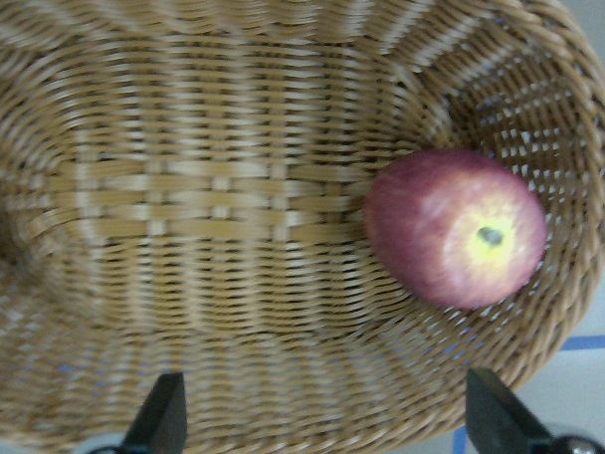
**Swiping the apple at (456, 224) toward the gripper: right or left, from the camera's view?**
left

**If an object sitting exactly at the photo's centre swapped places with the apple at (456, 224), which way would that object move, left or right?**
right

